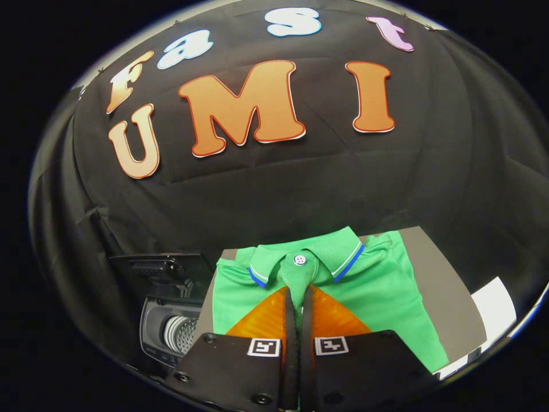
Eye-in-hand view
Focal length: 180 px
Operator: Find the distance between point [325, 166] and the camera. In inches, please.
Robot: It's about 22.2 in away.
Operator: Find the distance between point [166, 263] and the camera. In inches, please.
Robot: It's about 14.6 in away.
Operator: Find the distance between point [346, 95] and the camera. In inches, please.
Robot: It's about 16.8 in away.
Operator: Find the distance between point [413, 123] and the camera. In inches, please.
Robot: It's about 17.1 in away.
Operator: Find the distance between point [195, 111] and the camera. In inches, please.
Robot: It's about 18.7 in away.
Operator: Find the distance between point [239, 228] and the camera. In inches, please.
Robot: It's about 28.2 in away.
